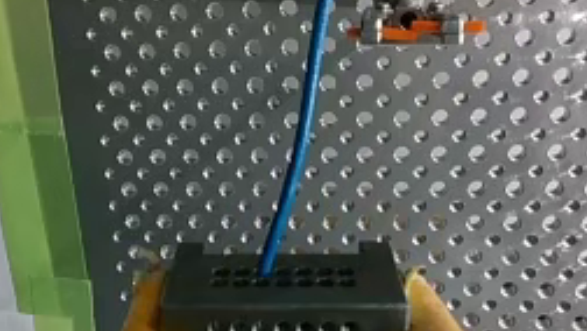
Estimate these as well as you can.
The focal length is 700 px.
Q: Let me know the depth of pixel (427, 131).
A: Around 38.5 centimeters.
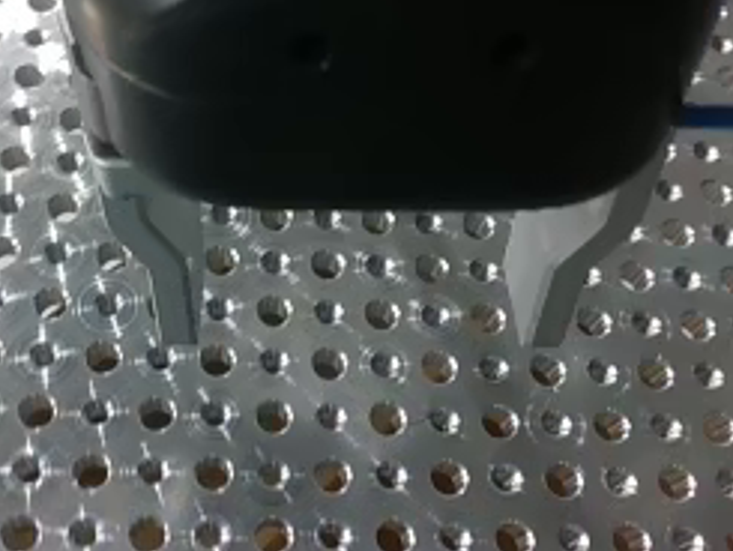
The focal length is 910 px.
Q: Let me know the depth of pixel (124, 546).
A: Around 20.2 centimeters.
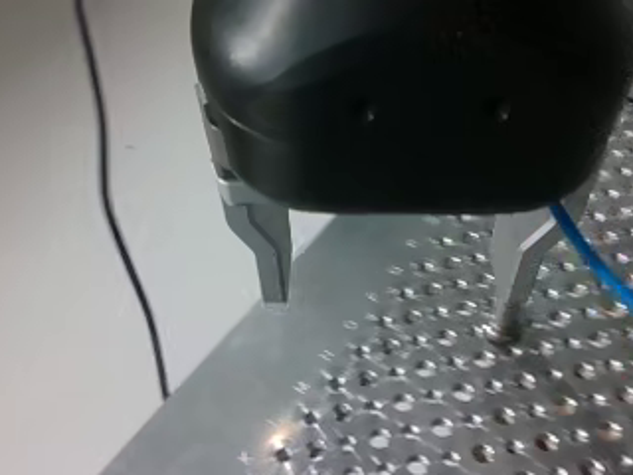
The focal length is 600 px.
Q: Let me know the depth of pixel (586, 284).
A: Around 29.9 centimeters.
